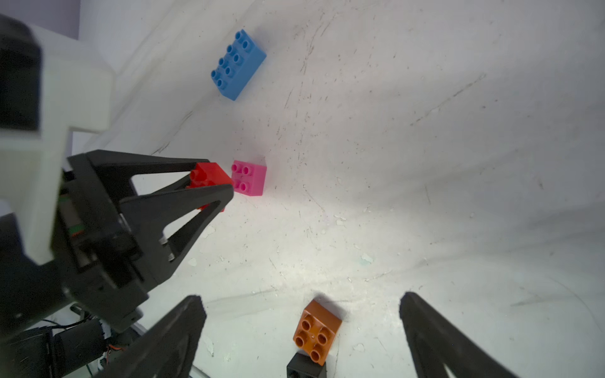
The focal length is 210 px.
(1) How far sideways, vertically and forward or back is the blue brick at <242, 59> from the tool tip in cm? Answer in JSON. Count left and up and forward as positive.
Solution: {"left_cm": 6.5, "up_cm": 9.9, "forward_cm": 21.0}
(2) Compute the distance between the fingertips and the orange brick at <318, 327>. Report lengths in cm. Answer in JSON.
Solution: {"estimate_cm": 11.1}
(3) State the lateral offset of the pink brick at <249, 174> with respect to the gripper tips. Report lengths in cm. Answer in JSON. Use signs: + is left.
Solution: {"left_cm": 5.3}
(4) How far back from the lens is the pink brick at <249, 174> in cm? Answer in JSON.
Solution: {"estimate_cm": 22.2}
